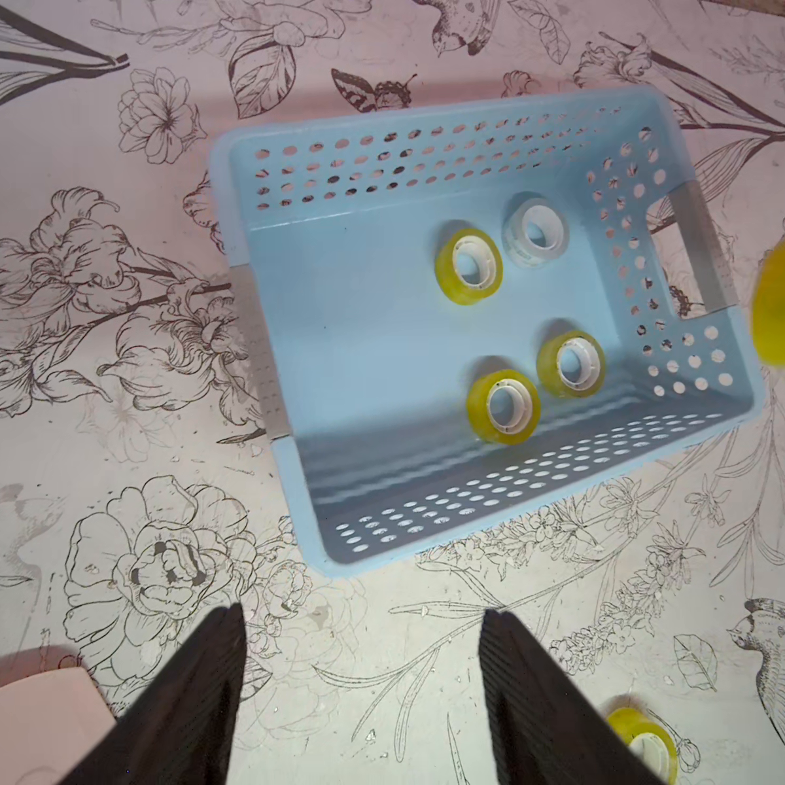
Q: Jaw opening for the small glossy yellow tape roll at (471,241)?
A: 4.8 centimeters
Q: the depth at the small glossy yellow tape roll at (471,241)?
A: 31.3 centimeters
